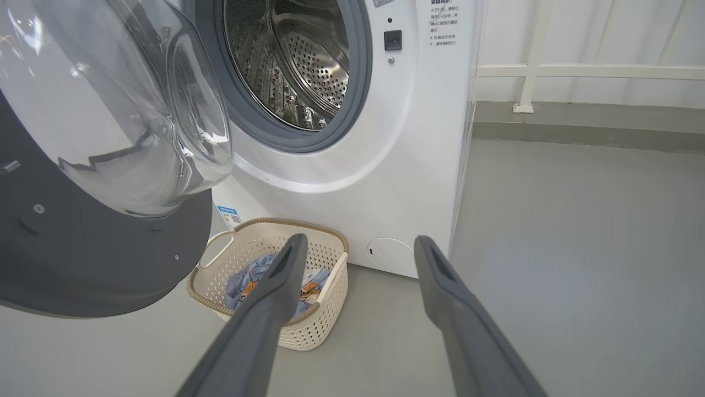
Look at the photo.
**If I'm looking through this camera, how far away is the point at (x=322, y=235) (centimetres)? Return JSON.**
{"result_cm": 57.3}

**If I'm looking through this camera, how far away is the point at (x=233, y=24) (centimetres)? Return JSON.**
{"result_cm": 49.1}

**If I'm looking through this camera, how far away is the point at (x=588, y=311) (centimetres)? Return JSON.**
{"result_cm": 48.2}

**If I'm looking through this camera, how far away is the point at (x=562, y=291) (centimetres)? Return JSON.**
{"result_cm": 52.0}

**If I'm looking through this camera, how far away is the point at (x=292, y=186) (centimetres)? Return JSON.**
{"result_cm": 55.3}

